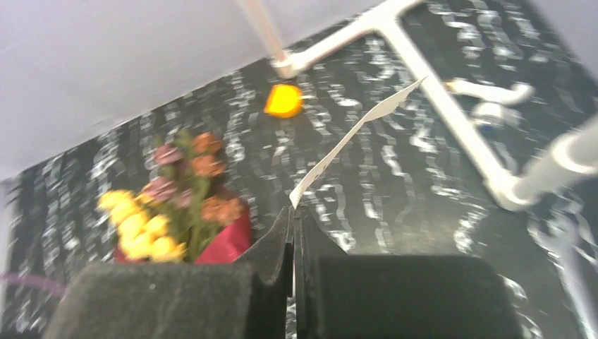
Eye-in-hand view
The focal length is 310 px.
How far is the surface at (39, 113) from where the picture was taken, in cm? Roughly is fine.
60 cm
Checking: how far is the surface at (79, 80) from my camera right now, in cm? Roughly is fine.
56 cm
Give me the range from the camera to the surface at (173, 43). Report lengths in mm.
540 mm
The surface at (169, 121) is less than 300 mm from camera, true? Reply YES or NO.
NO
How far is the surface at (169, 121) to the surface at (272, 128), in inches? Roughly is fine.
9 in
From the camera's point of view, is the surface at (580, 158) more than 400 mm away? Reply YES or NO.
NO
